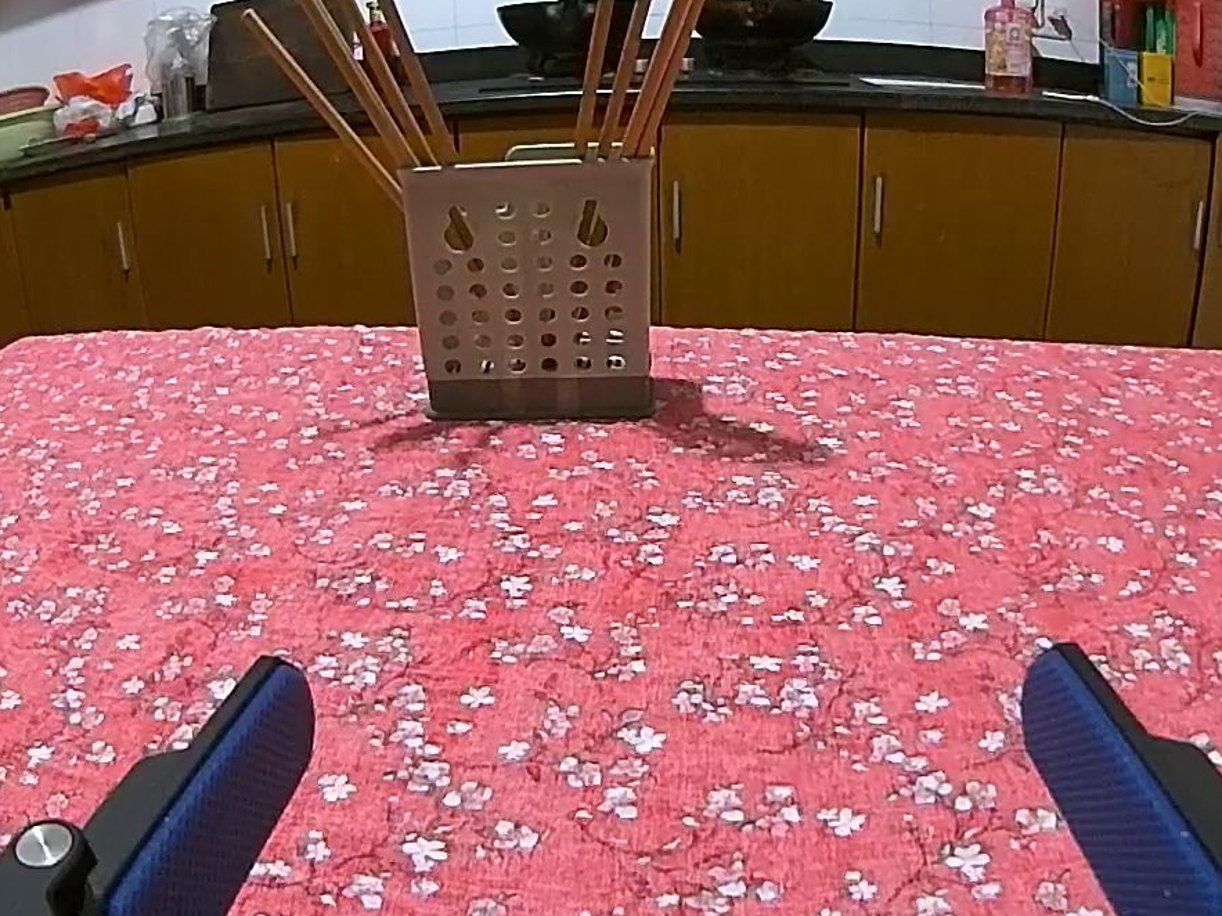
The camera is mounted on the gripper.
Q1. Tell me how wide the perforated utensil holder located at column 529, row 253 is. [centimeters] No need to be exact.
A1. around 13 centimeters

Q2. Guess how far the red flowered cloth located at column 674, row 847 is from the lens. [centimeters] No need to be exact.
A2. around 21 centimeters

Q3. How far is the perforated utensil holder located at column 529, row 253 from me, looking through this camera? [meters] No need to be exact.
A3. around 0.43 meters

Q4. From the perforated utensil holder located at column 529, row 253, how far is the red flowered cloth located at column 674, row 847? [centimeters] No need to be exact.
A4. around 31 centimeters

